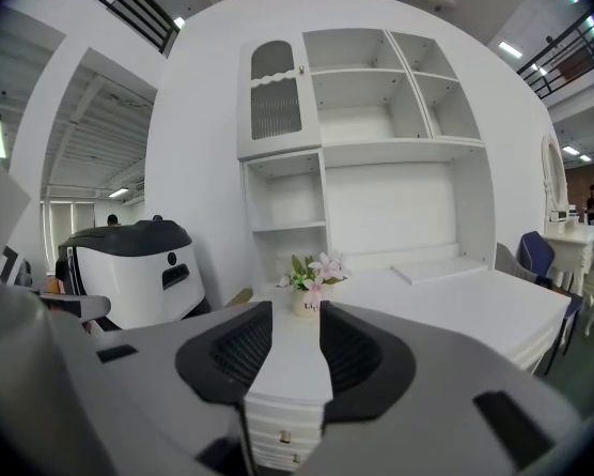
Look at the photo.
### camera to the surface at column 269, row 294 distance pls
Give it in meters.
Roughly 0.586 m

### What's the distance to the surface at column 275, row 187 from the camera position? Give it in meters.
Roughly 0.755 m

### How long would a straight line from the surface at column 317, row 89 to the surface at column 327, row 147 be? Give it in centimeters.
Roughly 32.1 cm

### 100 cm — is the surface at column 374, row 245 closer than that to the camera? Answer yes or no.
Yes

